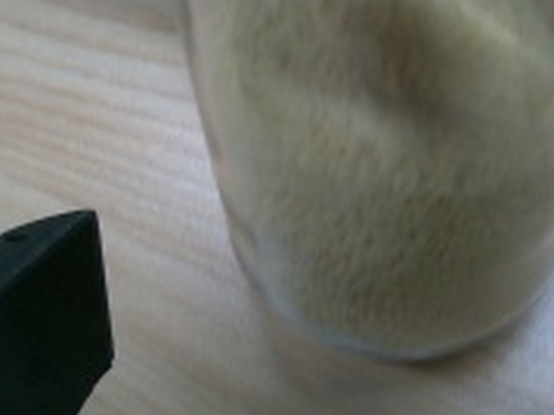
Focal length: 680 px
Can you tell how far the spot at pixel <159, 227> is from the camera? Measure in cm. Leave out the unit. 14.5
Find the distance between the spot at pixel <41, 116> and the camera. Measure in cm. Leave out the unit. 16.0
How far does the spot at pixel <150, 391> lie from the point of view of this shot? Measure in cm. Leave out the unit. 12.9
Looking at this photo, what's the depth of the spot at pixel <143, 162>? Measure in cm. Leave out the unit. 15.3
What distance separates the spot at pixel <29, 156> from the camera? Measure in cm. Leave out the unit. 15.4
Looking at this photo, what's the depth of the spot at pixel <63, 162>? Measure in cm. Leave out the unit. 15.3
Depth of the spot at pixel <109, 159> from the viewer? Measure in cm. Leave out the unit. 15.4
